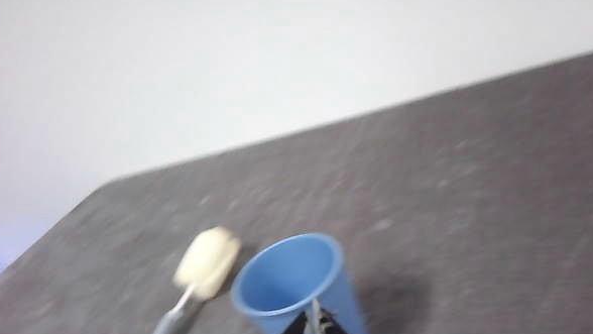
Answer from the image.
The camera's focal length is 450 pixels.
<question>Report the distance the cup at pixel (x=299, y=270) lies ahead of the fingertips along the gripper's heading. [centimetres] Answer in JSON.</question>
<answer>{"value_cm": 21.5}</answer>
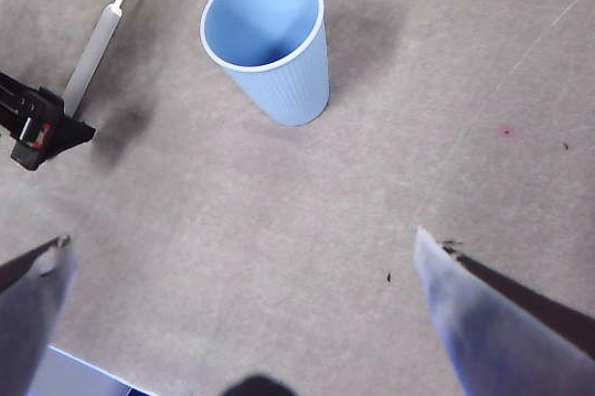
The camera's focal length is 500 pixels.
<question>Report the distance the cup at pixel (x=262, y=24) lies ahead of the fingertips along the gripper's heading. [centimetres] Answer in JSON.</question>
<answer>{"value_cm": 27.5}</answer>
